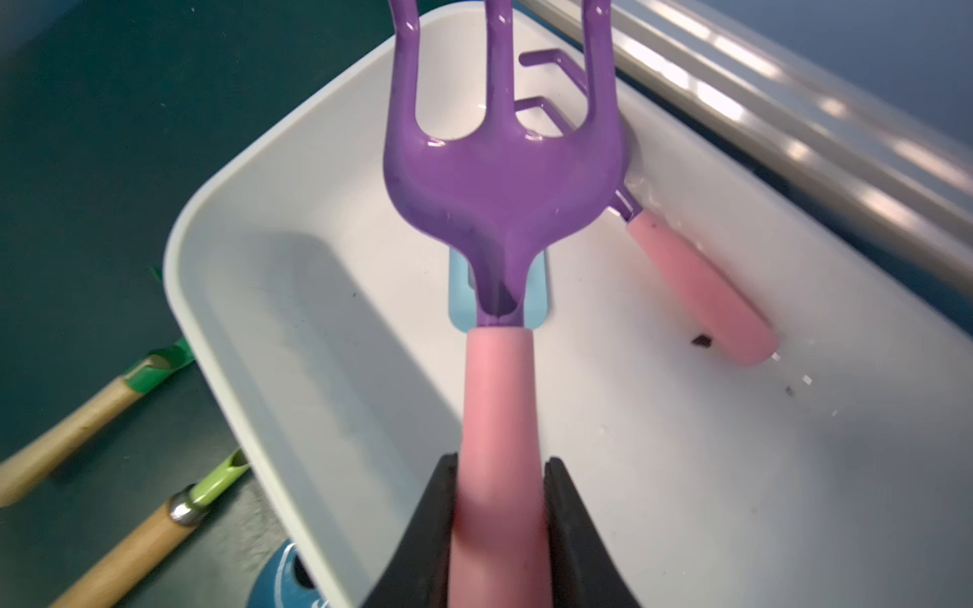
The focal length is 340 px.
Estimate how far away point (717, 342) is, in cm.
20.5
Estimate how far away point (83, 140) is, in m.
0.32
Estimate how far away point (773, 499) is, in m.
0.18
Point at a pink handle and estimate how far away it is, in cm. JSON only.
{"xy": [498, 552], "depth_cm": 7.1}
